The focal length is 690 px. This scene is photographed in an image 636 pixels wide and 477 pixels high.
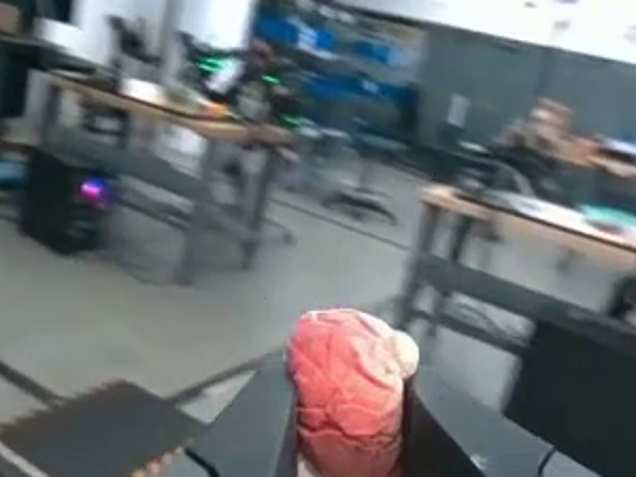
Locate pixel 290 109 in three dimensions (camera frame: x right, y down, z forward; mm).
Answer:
(-169, -754, 4131)

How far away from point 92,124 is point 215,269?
1114 millimetres

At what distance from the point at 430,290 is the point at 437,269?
0.939 feet

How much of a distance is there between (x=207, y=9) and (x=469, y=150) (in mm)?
2139

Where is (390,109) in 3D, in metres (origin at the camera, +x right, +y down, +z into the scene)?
(0.500, -0.898, 4.943)

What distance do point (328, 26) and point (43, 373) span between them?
3461 mm

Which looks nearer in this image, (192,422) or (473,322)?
(192,422)

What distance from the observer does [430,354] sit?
10.831ft

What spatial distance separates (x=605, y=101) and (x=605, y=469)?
8.486 feet

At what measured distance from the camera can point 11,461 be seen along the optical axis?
0.62 m

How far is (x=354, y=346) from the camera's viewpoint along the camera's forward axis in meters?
0.10

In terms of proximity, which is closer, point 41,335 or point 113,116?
point 41,335

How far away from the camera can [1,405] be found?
7.163 feet

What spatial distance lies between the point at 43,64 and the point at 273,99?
1.33 m

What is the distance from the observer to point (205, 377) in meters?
2.70

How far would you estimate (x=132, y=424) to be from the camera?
7.298 ft

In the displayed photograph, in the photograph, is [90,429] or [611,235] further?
[611,235]

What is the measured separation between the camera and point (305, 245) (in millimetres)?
4757

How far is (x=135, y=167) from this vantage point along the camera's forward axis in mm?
3650

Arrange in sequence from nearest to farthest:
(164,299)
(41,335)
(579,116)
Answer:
1. (41,335)
2. (164,299)
3. (579,116)

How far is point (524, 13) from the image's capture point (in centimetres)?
446.2

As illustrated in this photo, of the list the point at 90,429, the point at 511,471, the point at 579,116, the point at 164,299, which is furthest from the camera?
the point at 579,116

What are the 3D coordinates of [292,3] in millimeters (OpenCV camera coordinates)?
(-173, -1522, 4581)
